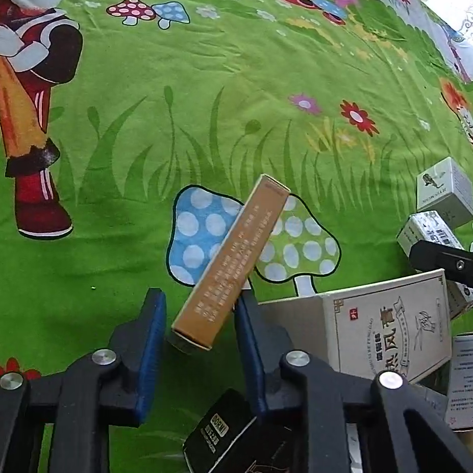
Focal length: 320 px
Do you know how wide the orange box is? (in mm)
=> 16
